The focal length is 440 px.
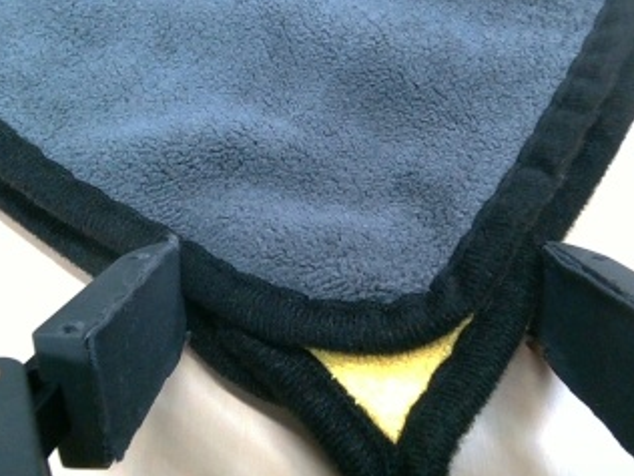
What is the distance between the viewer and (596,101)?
128 mm

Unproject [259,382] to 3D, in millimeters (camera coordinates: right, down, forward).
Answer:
(-13, 33, 98)

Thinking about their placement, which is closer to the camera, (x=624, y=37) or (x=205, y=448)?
(x=205, y=448)

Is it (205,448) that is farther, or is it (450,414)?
(205,448)

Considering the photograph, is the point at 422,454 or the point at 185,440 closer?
the point at 422,454

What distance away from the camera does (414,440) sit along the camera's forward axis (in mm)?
86

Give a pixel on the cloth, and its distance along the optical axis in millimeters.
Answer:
(299, 169), 121 millimeters

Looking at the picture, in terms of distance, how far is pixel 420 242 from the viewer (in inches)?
4.16

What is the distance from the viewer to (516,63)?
14.2 centimetres

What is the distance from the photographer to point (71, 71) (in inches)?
5.75

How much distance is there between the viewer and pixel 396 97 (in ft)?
0.442

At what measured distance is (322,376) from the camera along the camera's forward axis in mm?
93

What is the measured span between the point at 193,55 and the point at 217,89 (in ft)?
0.062

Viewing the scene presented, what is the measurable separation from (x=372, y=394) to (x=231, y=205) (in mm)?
58

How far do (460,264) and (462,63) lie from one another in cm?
7.6

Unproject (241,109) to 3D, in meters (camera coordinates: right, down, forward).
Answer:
(-0.023, -0.039, 0.131)

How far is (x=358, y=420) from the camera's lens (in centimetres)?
8.9

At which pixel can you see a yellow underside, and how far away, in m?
(390, 384), 0.092 m

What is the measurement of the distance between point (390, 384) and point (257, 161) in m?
0.067
